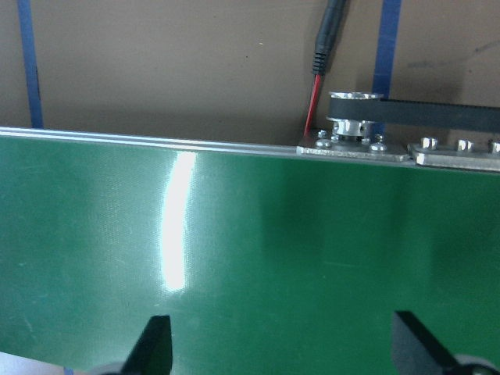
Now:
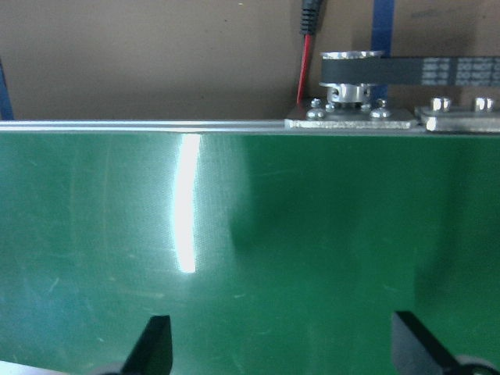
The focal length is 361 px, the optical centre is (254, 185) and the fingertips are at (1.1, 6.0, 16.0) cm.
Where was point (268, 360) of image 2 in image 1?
[261, 360]
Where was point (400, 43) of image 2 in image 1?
[397, 87]
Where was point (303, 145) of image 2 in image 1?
[310, 169]
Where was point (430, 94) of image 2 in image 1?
[421, 134]
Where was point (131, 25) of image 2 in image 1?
[160, 54]
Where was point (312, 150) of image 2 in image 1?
[319, 174]
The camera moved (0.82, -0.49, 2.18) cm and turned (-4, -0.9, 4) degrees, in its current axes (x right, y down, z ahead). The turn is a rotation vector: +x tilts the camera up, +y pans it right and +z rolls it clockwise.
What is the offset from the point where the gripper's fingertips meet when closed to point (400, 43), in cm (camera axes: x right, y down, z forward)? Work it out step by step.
Match in image 1: (397, 87)
Lens distortion: small
Corrected for the turn = (397, 87) rotated by (4, 0.9, -4) degrees = (399, 48)
Shift in y = 48 - 43 = 5 px, too small to triangulate
Depth by eye ≈ 18.7 cm
Right of the camera = (x - centre x) · depth / focal length = (400 - 254) · 18.7 / 361 = 7.6 cm
Down from the camera = (y - centre y) · depth / focal length = (43 - 185) · 18.7 / 361 = -7.4 cm
From the fingertips = (right, down, depth) - fingertips = (7.6, -7.4, 18.7) - (1.1, 6.0, 16.0) = (6.5, -13.4, 2.7) cm
Is that point where the fingertips would close? no
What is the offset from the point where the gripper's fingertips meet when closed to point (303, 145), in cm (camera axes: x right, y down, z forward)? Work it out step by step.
Match in image 1: (310, 169)
Lens distortion: small
Corrected for the turn = (310, 169) rotated by (4, 0.9, -4) degrees = (314, 139)
Shift in x = 314 - 303 = 11 px
Pixels from centre = 314 - 254 = 60 px
Depth = (focal length · move right - pixels from centre · move ahead) / shift = (361 · 0.82 - 60 · 2.18) / 11 = (296.02 - 130.8) / 11 = 165.22 / 11 = 15.0 cm
Right of the camera = (x - centre x) · depth / focal length = (303 - 254) · 15.0 / 361 = 2.0 cm
Down from the camera = (y - centre y) · depth / focal length = (145 - 185) · 15.0 / 361 = -1.7 cm
From the fingertips = (right, down, depth) - fingertips = (2.0, -1.7, 15.0) - (1.1, 6.0, 16.0) = (0.9, -7.7, -1.0) cm
Is that point where the fingertips would close? no
